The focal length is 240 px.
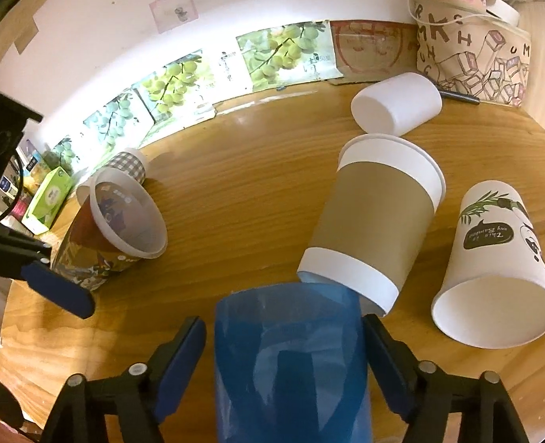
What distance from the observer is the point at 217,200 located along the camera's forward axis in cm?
22.3

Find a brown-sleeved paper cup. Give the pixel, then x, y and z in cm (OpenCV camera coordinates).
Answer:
(375, 227), at (4.5, 0.2, 10.2)

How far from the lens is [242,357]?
3.03 inches

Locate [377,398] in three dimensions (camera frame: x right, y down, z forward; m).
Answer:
(0.057, 0.094, 0.097)

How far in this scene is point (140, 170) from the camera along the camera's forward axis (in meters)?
0.263

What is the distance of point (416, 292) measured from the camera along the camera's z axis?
0.127 m

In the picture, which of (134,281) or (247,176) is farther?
(247,176)

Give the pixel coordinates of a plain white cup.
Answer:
[396,102]

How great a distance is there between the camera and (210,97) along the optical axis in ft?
1.334

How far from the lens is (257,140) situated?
0.882 feet

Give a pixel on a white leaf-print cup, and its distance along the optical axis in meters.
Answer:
[493, 266], 0.067 meters

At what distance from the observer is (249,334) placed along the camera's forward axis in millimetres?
80

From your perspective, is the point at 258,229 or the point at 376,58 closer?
the point at 258,229

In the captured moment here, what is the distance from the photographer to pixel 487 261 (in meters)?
0.071

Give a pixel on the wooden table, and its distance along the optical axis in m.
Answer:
(240, 195), 0.218 m

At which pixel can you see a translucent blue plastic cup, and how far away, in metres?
(292, 381), 0.069 metres

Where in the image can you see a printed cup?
(118,231)

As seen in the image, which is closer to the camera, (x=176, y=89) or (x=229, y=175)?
(x=229, y=175)

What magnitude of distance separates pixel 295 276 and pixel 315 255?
0.053m

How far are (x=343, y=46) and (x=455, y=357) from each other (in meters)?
0.454

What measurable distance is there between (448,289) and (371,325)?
39mm

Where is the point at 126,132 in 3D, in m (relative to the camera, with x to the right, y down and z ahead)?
(-0.309, -0.199, 0.430)

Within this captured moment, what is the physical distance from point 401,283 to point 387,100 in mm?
168
